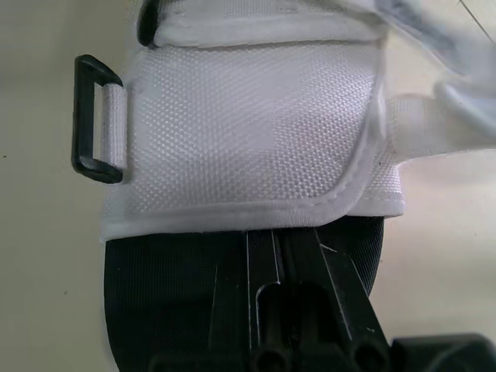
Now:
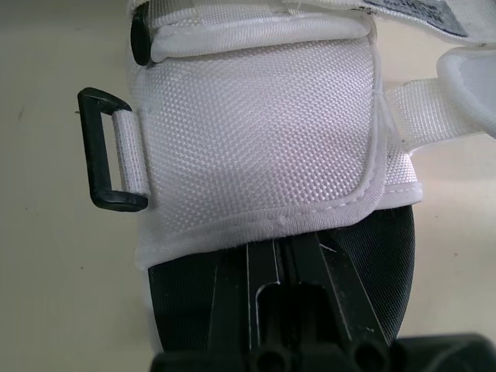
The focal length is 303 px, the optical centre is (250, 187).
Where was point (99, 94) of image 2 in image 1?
on the gripper
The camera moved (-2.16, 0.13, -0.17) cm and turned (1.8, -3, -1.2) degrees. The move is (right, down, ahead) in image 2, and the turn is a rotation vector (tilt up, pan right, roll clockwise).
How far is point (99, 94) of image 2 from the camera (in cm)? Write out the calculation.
In image 1: it moves with the camera, so can't triangulate
Estimated depth ≈ 8.9 cm
